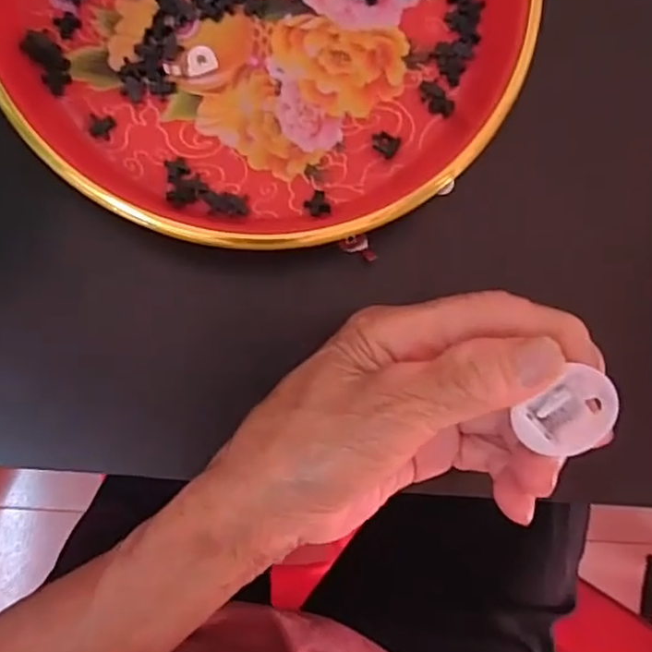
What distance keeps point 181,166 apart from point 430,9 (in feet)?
0.419

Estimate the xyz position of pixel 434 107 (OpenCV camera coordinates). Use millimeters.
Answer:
(45, -93, 271)

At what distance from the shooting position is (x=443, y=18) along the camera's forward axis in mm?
275

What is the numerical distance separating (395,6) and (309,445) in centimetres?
19.3

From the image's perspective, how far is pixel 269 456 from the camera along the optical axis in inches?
7.98

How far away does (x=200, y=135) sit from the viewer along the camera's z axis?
258 mm

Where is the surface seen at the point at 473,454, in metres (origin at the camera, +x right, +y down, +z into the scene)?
(0.054, 0.047, 0.242)

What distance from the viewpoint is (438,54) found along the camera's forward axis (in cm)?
27.3

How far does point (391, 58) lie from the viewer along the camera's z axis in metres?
0.271

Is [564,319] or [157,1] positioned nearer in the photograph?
[564,319]

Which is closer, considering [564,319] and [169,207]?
[564,319]

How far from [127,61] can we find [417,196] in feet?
0.425

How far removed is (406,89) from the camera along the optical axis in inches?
10.69

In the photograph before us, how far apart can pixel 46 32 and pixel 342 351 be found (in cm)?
17.5

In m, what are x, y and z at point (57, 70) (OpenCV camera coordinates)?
(-0.109, -0.104, 0.251)

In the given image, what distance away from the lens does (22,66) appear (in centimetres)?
24.0

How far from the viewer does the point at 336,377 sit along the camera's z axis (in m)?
0.208

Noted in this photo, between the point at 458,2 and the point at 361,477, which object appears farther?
the point at 458,2

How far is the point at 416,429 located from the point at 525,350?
0.134ft

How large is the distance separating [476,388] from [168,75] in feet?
0.567

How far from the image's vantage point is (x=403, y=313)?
0.726 ft
